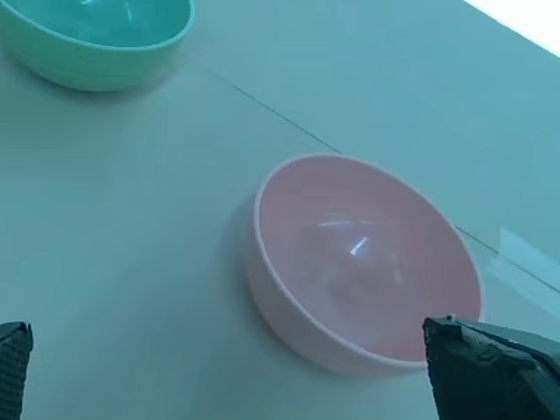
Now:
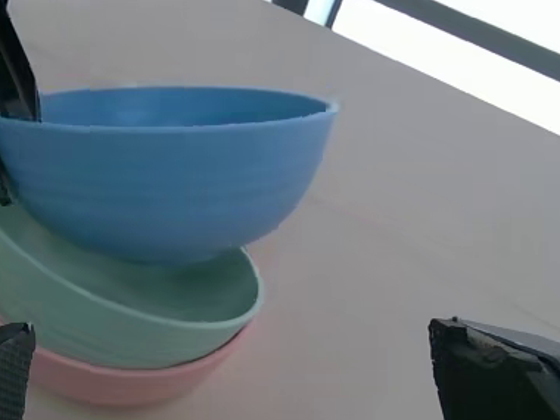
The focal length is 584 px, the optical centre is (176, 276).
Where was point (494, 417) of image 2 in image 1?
on the gripper
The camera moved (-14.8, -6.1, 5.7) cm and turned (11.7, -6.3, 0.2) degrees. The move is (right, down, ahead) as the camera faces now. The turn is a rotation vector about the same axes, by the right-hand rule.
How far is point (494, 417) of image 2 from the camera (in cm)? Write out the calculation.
Match in image 1: it moves with the camera, so can't triangulate
Estimated depth: about 7.7 cm
